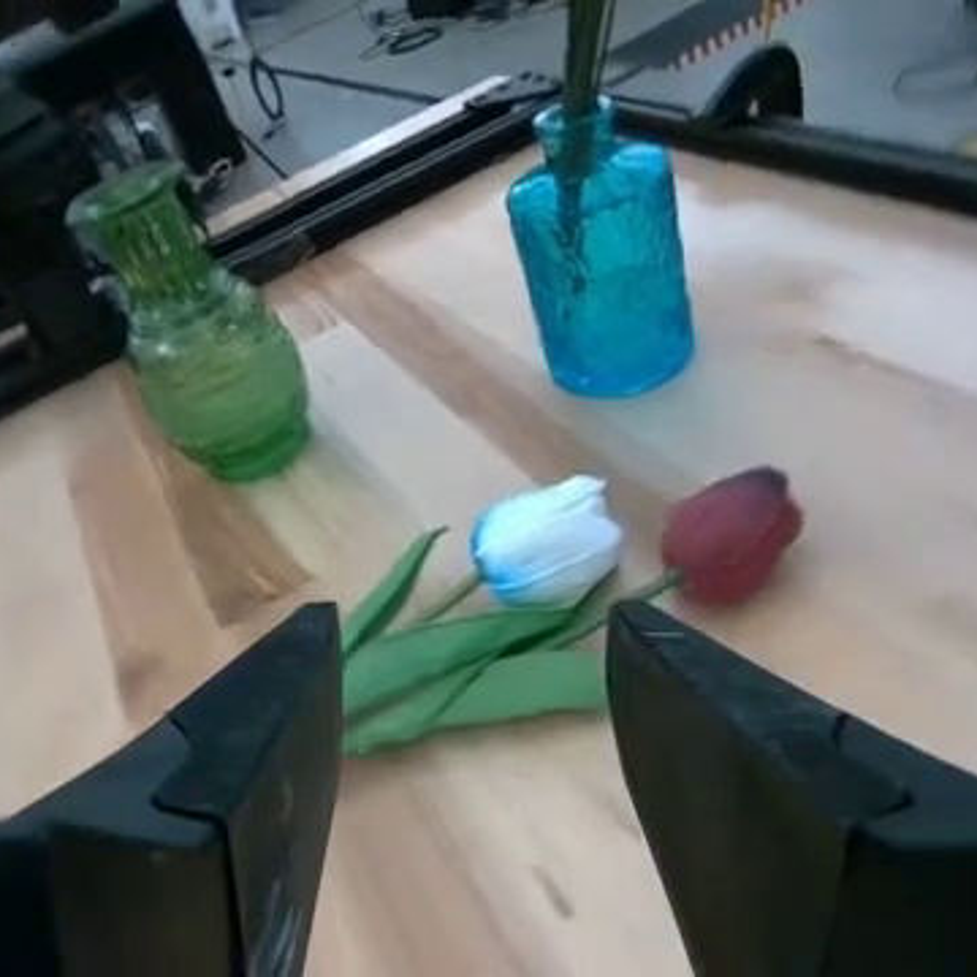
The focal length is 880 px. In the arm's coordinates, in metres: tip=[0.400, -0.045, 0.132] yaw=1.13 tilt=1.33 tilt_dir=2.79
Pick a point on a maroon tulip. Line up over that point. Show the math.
Maroon tulip: at (731, 530)
Where the gripper would land: below the picture
Offset right in the picture ≈ 0.056 m
Offset up in the picture ≈ 0.124 m
Picture right, in the arm's axes = (cos(yaw), sin(yaw)) = (cos(1.13), sin(1.13)) = (0.427, 0.904)
Picture up, in the arm's axes = (-sin(yaw), cos(yaw)) = (-0.904, 0.427)
Move = offset right × picture right + offset up × picture up = 0.056 × (0.427, 0.904) + 0.124 × (-0.904, 0.427) = (-0.088, 0.104) m
New position = tip + move = (0.400, -0.045) + (-0.088, 0.104) = (0.312, 0.059) m
Length of the move = √((-0.088)² + 0.104²) = 0.136 m
Lined up already (within 0.02 m)? 0.136 ≥ 0.02, so no
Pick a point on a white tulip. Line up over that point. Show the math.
White tulip: at (544, 533)
Where the gripper would land: below the picture
Offset right in the picture ≈ 0.003 m
Offset up in the picture ≈ 0.133 m
Picture right, in the arm's axes = (cos(yaw), sin(yaw)) = (cos(1.13), sin(1.13)) = (0.427, 0.904)
Picture up, in the arm's axes = (-sin(yaw), cos(yaw)) = (-0.904, 0.427)
Move = offset right × picture right + offset up × picture up = 0.003 × (0.427, 0.904) + 0.133 × (-0.904, 0.427) = (-0.119, 0.060) m
New position = tip + move = (0.400, -0.045) + (-0.119, 0.060) = (0.281, 0.015) m
Length of the move = √((-0.119)² + 0.060²) = 0.133 m
Lined up already (within 0.02 m)? 0.133 ≥ 0.02, so no
